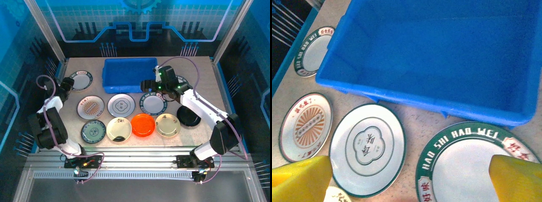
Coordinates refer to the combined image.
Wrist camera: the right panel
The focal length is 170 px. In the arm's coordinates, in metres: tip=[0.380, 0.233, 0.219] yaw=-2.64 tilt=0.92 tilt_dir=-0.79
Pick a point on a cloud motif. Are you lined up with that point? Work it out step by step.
Cloud motif: pixel (367, 147)
Spot straight below the gripper: (452, 170)
Gap right in the picture ≈ -0.164 m
Gap up in the picture ≈ 0.046 m
Picture right, in the arm's axes = (cos(yaw), sin(yaw)) = (cos(-2.64), sin(-2.64)) = (-0.877, -0.481)
Picture up, in the arm's axes = (-sin(yaw), cos(yaw)) = (0.481, -0.877)
Move = gap right × picture right + gap up × picture up = -0.164 × (-0.877, -0.481) + 0.046 × (0.481, -0.877) = (0.166, 0.039) m
Goal = tip + move = (0.380, 0.233) + (0.166, 0.039) = (0.546, 0.272) m
Length of the move = √(0.166² + 0.039²) = 0.171 m
Lined up (within 0.02 m)? 0.171 ≥ 0.02, so no
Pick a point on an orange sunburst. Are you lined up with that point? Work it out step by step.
Orange sunburst: pixel (306, 126)
Spot straight below the gripper: (452, 170)
Gap right in the picture ≈ -0.356 m
Gap up in the picture ≈ 0.111 m
Picture right, in the arm's axes = (cos(yaw), sin(yaw)) = (cos(-2.64), sin(-2.64)) = (-0.877, -0.481)
Picture up, in the arm's axes = (-sin(yaw), cos(yaw)) = (0.481, -0.877)
Move = gap right × picture right + gap up × picture up = -0.356 × (-0.877, -0.481) + 0.111 × (0.481, -0.877) = (0.366, 0.074) m
Goal = tip + move = (0.380, 0.233) + (0.366, 0.074) = (0.746, 0.307) m
Length of the move = √(0.366² + 0.074²) = 0.373 m
Lined up (within 0.02 m)? 0.373 ≥ 0.02, so no
